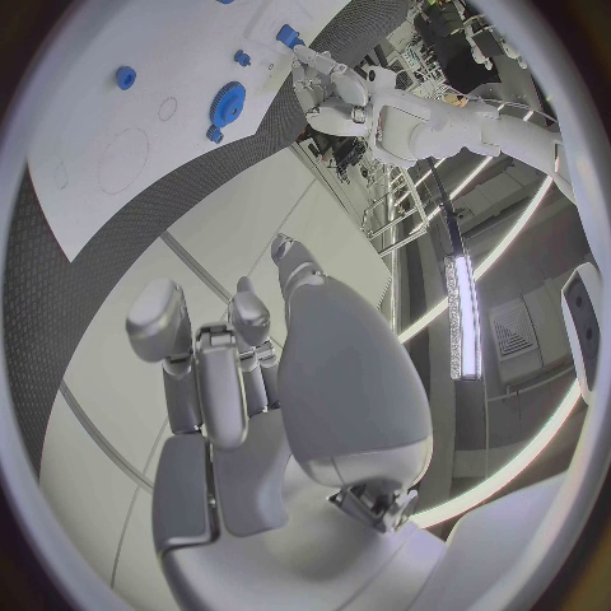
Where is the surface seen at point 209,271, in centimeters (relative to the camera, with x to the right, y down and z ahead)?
(-50.5, -15.3, 89.0)

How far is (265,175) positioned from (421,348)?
8.189 feet

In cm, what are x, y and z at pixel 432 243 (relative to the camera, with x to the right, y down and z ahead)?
(229.9, -85.9, 239.6)

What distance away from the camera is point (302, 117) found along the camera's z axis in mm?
441

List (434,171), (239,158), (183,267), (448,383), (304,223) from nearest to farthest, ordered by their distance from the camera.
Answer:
(239,158), (434,171), (183,267), (304,223), (448,383)

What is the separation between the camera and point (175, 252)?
0.777 metres

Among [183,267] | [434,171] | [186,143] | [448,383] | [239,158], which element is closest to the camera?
[186,143]

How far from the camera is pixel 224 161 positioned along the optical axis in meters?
0.306

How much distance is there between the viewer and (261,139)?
1.217 feet

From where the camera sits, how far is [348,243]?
4.314 ft

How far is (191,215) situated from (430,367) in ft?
9.029

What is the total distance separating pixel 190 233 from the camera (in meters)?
0.819

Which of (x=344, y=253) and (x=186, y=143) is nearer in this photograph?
(x=186, y=143)

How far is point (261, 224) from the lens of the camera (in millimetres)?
1059

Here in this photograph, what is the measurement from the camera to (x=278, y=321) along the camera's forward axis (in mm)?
1162

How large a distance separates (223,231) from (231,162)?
659 millimetres

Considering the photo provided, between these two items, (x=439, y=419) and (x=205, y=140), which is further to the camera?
(x=439, y=419)

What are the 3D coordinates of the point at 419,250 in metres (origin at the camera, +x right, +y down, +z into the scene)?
(2.183, -0.809, 2.634)

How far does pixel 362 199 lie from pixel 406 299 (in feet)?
5.243

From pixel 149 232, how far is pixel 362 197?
10.497ft

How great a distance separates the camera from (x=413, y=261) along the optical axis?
2.691m

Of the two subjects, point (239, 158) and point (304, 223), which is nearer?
point (239, 158)

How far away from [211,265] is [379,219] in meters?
3.045
